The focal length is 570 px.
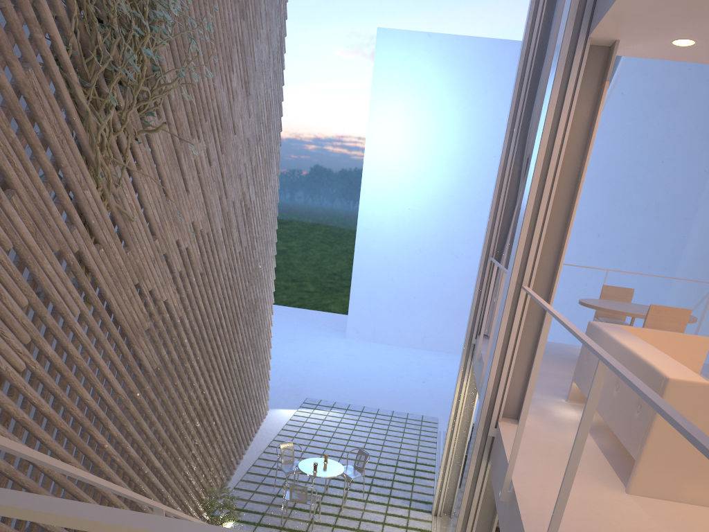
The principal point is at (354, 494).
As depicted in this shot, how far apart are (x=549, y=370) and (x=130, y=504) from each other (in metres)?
2.26

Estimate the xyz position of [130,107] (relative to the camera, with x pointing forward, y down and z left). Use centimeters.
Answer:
(206, -140, 81)

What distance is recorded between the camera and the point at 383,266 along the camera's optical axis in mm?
9537

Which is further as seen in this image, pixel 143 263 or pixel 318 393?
pixel 318 393

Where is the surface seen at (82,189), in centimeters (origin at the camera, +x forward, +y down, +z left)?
(182, -98, 87)

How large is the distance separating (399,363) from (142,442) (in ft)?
22.4

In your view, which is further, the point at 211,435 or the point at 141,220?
the point at 211,435

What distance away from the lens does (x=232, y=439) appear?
4.61 m

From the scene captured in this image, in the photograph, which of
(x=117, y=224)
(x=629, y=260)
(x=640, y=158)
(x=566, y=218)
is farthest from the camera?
(x=629, y=260)

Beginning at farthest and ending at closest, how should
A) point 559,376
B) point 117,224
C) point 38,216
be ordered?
point 559,376
point 117,224
point 38,216

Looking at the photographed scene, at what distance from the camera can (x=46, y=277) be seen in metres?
1.67

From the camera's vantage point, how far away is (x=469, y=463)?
224 cm

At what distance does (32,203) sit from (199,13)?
5.99 feet

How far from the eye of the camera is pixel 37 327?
1.76 meters

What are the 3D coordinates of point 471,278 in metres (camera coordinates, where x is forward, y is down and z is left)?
(9.41, -3.58, -1.93)

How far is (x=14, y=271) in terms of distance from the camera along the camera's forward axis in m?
1.51

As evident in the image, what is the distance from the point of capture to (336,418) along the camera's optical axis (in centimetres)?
623

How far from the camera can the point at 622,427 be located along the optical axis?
1.79m

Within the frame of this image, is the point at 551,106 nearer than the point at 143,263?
Yes

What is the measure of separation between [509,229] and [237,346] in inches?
82.0

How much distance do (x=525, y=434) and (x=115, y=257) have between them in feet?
5.39

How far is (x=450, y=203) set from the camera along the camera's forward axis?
8.99 m

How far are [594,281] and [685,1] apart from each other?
8.73 metres
